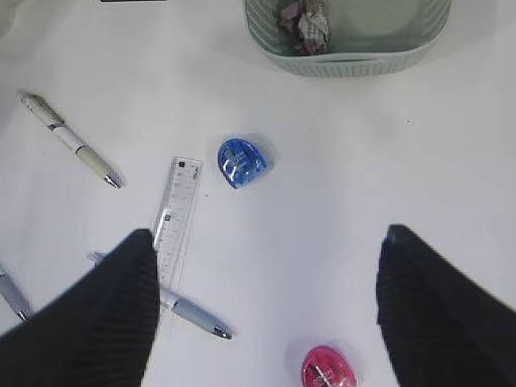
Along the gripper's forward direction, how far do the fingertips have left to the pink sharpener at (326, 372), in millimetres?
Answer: Estimated 175 millimetres.
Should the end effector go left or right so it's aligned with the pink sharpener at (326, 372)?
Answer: Hmm, right.
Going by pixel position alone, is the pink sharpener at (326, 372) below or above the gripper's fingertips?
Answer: The pink sharpener at (326, 372) appears below the gripper's fingertips in the photo.
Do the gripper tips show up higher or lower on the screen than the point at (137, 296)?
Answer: In the image, the gripper tips appear higher than the point at (137, 296).
